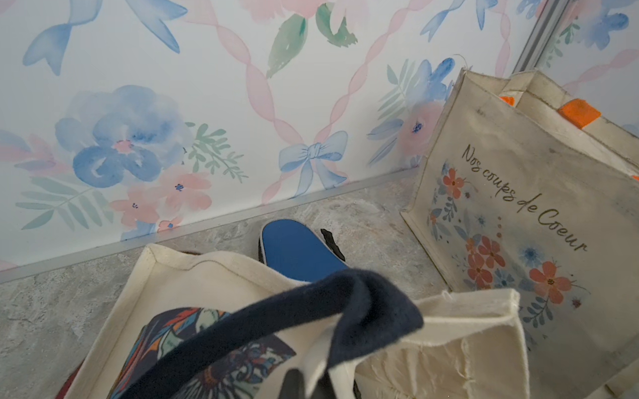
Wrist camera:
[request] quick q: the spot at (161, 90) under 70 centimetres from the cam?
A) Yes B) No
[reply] A)
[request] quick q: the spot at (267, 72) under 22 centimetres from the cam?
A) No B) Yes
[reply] A)
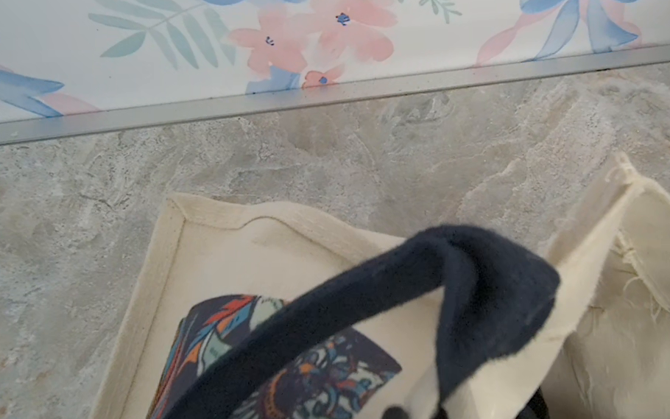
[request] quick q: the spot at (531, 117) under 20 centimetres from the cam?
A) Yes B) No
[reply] B)
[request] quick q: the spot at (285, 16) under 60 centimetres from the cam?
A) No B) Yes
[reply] B)
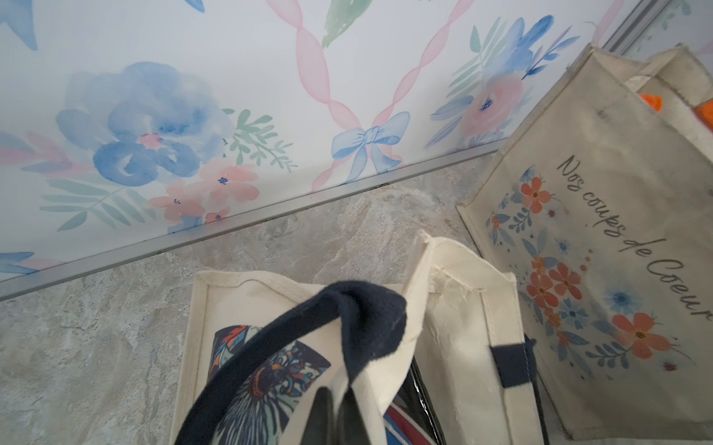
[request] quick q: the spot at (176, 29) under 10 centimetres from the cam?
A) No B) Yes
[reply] A)
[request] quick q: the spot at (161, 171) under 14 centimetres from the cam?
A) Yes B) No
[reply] B)
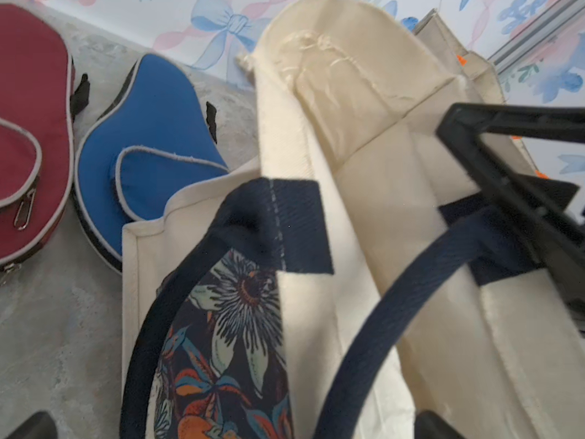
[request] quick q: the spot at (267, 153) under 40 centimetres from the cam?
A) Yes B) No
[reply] A)
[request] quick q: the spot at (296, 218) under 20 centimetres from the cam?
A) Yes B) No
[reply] A)
